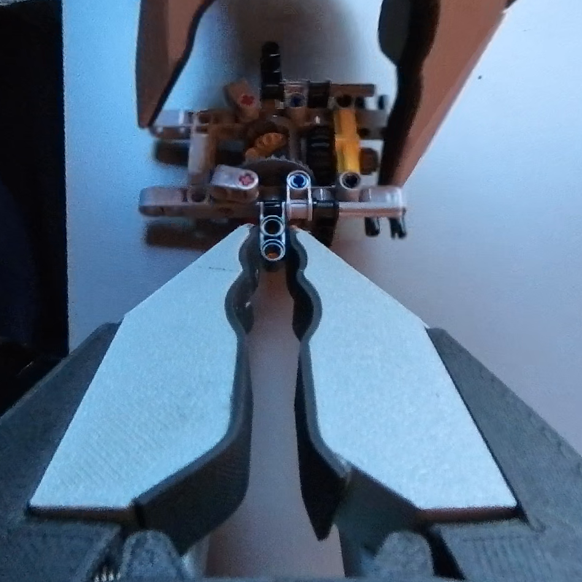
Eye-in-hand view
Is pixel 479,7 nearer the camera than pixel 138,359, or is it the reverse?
pixel 138,359
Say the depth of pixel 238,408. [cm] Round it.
about 8 centimetres
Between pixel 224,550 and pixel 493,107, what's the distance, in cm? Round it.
about 20 centimetres
